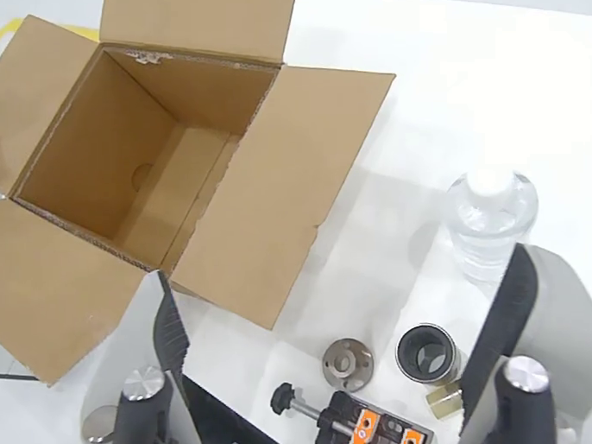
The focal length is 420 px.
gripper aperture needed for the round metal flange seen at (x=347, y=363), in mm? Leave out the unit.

54

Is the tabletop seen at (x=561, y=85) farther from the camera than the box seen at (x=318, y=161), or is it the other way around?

tabletop

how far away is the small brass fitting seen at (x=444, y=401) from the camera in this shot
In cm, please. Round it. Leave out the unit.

38

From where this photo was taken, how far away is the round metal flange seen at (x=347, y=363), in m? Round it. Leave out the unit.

0.43

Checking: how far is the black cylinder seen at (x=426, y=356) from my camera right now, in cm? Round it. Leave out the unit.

38

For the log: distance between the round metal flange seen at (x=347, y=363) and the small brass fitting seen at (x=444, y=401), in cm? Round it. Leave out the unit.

10

